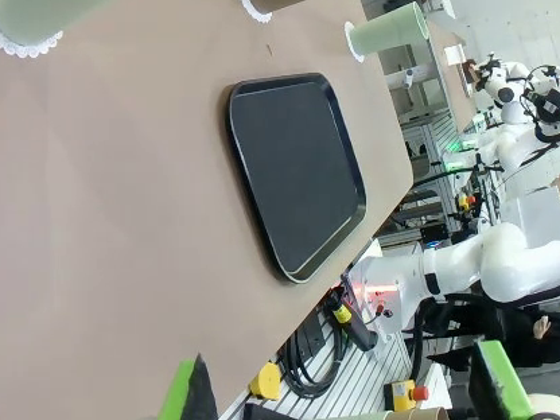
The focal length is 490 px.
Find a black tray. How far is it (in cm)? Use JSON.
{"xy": [292, 150], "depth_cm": 67.9}
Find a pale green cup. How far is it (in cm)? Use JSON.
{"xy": [400, 27], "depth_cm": 100.2}
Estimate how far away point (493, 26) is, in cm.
477.0
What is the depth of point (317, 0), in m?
0.895
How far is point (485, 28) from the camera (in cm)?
480.3
